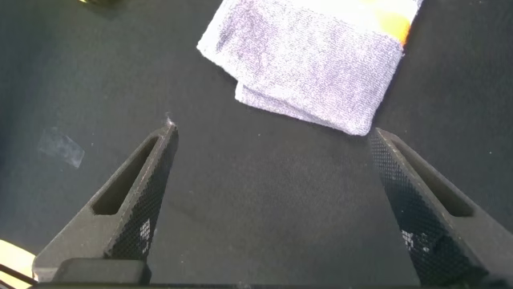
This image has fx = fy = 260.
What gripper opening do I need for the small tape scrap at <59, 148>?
28 millimeters
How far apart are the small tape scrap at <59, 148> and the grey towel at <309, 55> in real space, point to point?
310 millimeters
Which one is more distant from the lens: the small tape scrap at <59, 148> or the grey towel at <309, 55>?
The small tape scrap
